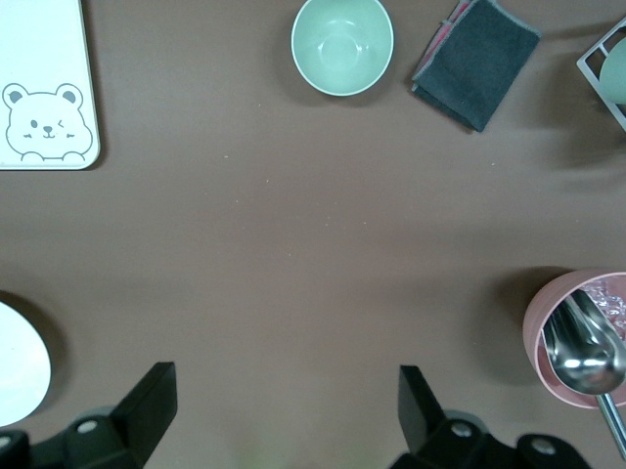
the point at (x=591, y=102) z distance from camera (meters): 0.51
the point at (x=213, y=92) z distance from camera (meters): 0.50
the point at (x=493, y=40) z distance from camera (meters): 0.48
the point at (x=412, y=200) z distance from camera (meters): 0.54
